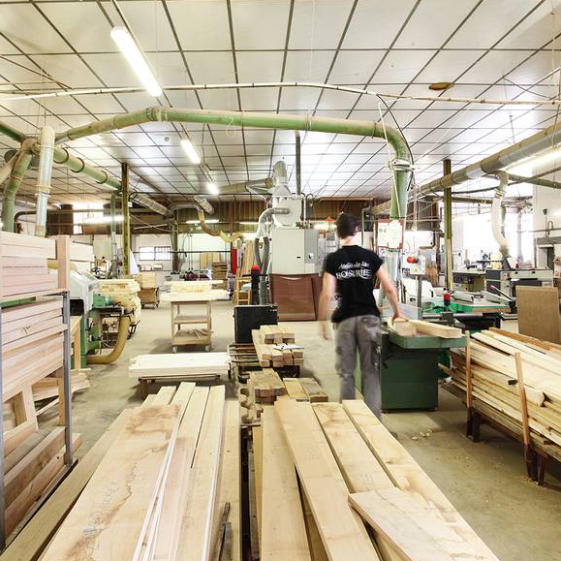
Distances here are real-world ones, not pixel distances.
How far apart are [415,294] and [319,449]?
3701 millimetres

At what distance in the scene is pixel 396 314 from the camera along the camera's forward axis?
3249 millimetres

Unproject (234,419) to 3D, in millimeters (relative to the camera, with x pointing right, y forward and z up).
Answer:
(-307, 2492, -923)

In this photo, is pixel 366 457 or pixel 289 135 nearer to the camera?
pixel 366 457

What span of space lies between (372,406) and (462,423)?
3.46 ft

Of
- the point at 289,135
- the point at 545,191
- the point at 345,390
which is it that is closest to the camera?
the point at 345,390

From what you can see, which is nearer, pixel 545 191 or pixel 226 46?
pixel 226 46

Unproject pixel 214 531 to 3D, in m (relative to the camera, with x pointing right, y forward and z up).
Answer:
(-0.25, 1.42, -0.94)

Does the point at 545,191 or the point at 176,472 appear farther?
the point at 545,191

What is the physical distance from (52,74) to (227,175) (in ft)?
20.5

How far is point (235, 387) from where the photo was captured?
14.1 feet

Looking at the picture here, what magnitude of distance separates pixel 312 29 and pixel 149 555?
15.6 ft

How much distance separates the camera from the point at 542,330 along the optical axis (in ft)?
16.7

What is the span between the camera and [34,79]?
5.05 meters

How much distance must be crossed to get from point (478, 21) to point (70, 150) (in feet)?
27.3

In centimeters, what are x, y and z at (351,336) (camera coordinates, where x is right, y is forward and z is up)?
(57, 300, -45)

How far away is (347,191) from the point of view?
1361cm

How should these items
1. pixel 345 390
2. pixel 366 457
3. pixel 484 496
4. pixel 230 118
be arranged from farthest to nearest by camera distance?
pixel 230 118 → pixel 345 390 → pixel 484 496 → pixel 366 457

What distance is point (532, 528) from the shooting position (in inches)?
83.8

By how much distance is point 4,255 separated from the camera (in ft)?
5.64

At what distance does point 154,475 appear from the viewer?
1.22 meters

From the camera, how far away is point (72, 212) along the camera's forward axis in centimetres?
1574

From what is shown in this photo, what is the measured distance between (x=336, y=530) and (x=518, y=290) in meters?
5.43
